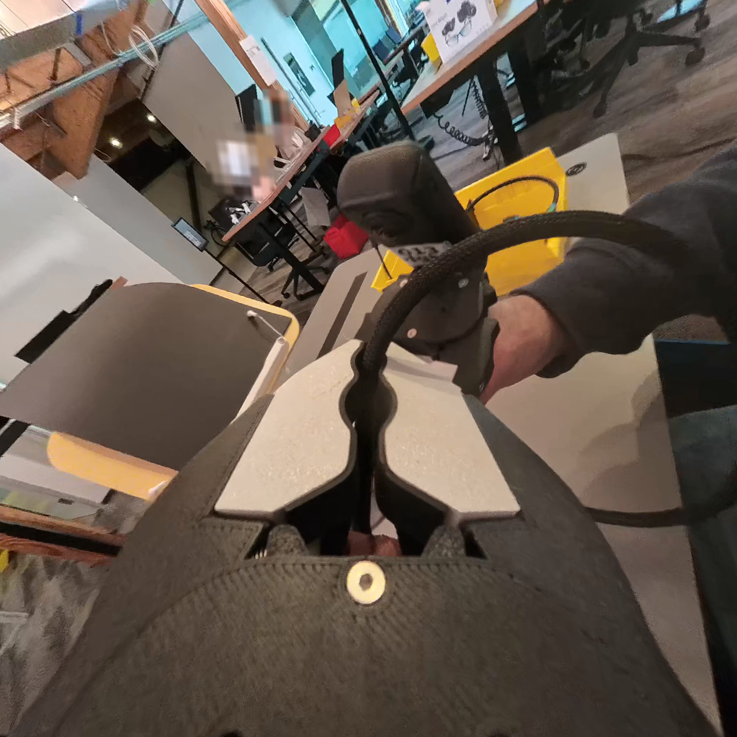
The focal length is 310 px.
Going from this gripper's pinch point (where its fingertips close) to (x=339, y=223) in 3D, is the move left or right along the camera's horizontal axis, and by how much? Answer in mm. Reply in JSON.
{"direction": "left", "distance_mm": 293}

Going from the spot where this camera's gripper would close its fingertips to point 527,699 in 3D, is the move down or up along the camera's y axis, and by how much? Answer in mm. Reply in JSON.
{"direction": "down", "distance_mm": 52}

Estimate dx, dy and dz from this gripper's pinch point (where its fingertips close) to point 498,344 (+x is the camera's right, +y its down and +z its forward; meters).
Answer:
(0.083, -0.004, 0.054)

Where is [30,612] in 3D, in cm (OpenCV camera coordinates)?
(-299.6, 216.5, 274.4)

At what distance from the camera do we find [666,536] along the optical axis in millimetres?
247

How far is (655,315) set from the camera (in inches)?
7.91

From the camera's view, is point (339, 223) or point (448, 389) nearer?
point (448, 389)

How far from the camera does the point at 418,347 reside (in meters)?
0.18

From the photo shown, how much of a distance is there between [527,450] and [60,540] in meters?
2.19

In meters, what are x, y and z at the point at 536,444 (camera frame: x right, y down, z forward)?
(0.188, 0.085, 0.346)

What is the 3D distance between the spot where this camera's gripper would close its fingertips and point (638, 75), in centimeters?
290.2

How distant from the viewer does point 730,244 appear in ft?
0.60

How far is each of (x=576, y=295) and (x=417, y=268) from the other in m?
0.11

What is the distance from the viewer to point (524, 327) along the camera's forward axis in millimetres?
203

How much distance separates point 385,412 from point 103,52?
644.8 cm

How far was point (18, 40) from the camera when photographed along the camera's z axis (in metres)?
2.34

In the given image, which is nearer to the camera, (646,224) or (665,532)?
(646,224)

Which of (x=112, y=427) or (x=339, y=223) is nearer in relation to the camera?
(x=112, y=427)

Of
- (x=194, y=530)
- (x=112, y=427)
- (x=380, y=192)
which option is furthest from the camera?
(x=112, y=427)

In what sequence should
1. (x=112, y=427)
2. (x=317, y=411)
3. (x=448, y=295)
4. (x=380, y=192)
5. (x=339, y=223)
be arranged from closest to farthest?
(x=317, y=411) < (x=380, y=192) < (x=448, y=295) < (x=112, y=427) < (x=339, y=223)

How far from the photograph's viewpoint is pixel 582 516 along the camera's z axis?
6.2 centimetres

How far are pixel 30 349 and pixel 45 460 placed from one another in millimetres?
2607

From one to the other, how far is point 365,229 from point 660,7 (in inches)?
146.25

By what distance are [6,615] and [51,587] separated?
28.4 centimetres

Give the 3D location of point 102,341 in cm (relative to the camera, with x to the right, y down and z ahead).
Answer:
(-43.6, -4.5, 50.7)

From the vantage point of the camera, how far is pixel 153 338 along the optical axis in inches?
19.75

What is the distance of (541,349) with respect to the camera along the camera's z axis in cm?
20.9
